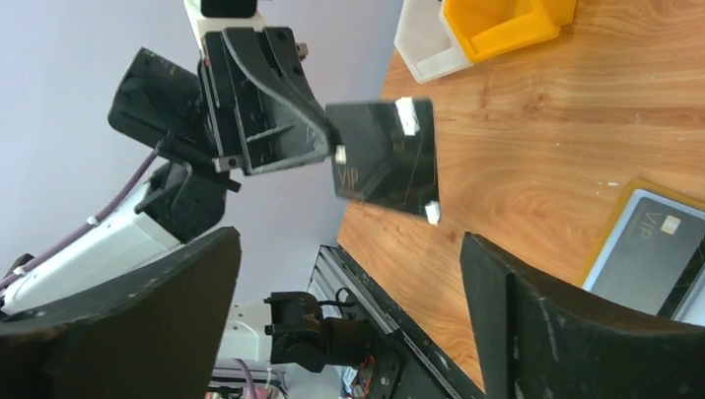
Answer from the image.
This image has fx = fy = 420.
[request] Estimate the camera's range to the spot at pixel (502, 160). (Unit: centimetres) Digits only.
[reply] 43.5
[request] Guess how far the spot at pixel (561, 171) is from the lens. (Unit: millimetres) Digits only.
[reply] 362
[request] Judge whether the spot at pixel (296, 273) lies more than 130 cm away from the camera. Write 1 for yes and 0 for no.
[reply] 0
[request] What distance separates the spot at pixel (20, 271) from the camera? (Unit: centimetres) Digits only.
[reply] 43.8
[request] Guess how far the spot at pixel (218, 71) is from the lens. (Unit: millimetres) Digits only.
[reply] 284
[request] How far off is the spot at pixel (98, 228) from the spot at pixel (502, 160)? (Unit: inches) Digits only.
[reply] 16.0
